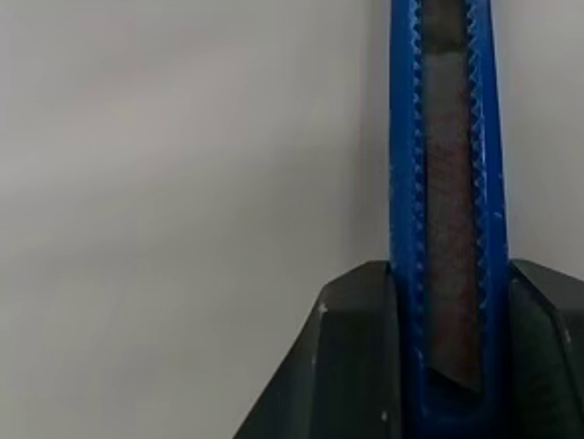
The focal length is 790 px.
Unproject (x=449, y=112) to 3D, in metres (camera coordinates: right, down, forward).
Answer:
(0.020, -0.014, 0.100)

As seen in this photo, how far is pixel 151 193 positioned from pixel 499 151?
53mm

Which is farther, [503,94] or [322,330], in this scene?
[503,94]

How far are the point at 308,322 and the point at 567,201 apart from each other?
0.166 ft

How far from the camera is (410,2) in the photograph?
10.6 cm

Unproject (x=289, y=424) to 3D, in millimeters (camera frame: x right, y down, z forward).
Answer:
(0, 18, 68)

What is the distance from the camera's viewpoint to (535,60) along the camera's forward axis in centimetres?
11.8

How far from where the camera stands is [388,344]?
0.072m

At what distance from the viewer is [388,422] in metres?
0.064

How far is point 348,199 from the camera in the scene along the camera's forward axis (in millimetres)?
117

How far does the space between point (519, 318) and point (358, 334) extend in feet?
0.063

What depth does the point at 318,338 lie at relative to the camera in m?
0.075

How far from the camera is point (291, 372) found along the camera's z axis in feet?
0.240

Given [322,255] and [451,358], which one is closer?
[451,358]

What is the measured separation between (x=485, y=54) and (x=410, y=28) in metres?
0.011

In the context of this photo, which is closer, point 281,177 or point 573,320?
point 573,320

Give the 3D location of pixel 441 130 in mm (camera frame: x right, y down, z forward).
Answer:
(19, -11, 99)

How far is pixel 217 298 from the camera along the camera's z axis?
0.375 feet

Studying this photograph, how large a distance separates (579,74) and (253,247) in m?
0.056

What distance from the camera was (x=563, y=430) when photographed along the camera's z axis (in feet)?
0.215
